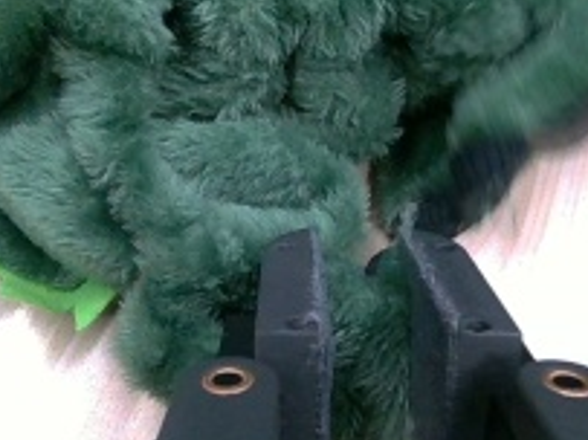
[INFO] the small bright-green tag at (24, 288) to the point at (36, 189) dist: 26 mm.
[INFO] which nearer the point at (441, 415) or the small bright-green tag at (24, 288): The point at (441, 415).
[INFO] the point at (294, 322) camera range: 77 mm.
